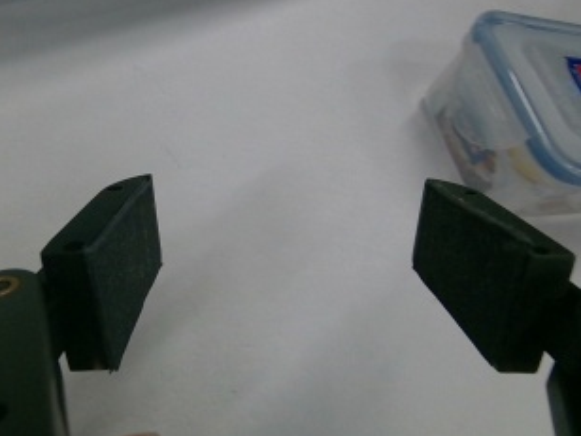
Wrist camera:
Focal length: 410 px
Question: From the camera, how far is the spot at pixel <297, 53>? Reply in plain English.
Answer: Its depth is about 0.213 m.

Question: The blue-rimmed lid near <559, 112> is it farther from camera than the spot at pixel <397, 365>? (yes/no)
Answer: yes

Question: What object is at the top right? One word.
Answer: Container

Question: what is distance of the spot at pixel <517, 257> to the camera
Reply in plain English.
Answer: Estimated at 0.077 m.

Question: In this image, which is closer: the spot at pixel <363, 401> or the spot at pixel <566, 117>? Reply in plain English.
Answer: The spot at pixel <363, 401>.

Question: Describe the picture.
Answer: Two black gripper fingers are open above a whitish surface, with a clear, blue-edged plastic container to the upper right.

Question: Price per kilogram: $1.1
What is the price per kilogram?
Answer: $1.1 per kilogram

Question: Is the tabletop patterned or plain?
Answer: It is plain, with only soft shadows across it.

